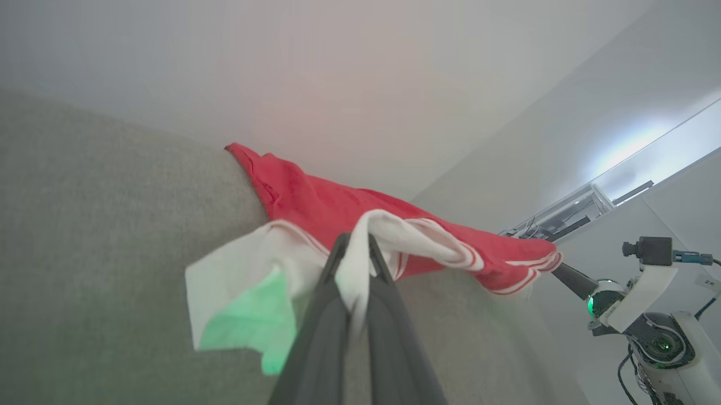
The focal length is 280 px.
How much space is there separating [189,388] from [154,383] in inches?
0.64

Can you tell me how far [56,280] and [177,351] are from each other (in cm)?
6.6

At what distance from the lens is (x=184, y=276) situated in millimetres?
163

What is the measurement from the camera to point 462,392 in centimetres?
25.4

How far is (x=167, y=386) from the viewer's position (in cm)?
12.6

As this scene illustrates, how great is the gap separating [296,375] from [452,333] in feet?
0.999

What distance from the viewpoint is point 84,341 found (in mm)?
117

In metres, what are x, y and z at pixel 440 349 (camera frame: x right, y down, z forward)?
(0.084, 0.158, 0.275)

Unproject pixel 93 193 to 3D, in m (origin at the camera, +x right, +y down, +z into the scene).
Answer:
(-0.157, 0.000, 0.158)

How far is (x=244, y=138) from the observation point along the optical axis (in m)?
0.430

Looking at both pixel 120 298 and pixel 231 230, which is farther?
pixel 231 230

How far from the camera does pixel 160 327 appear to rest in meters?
0.139

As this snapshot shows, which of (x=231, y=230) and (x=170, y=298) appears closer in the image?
(x=170, y=298)

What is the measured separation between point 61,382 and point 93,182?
0.111 metres

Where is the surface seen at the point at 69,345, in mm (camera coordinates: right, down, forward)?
(-127, 67, 113)

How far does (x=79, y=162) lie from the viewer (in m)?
0.165

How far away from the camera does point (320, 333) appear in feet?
0.200

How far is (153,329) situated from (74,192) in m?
0.093

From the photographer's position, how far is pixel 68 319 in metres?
0.118

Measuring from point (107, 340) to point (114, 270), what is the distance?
0.036 metres
